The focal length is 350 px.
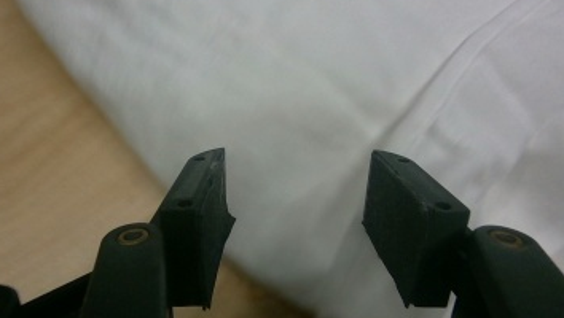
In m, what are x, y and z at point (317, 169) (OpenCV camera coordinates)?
(0.015, 0.005, 0.151)

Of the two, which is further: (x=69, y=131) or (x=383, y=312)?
(x=69, y=131)

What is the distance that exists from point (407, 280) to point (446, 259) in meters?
0.010

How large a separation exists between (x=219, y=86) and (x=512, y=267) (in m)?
0.142

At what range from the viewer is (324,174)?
149mm

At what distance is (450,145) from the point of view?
0.164 m

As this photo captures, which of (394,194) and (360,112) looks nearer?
(394,194)

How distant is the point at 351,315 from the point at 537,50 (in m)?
0.186

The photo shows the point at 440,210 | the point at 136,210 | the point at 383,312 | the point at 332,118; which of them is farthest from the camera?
the point at 332,118

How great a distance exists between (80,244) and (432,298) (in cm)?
12.4

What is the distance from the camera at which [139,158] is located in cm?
15.0

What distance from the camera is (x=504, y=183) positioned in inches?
6.34

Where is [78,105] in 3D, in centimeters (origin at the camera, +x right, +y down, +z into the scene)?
(-9.7, -2.5, 16.0)

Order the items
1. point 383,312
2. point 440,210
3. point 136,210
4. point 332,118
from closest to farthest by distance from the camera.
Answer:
point 440,210 → point 383,312 → point 136,210 → point 332,118

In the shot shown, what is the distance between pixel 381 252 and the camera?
0.306 ft

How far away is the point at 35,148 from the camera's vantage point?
5.84 inches

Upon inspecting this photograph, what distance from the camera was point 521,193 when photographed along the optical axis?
160mm

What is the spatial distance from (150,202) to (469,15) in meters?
0.207

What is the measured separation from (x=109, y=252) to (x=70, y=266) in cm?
8.2

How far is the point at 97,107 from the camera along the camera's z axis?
160mm

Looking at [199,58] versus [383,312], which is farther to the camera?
[199,58]

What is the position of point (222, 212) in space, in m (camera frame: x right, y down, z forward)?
(-0.017, 0.015, 0.098)

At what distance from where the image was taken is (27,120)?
0.508 ft
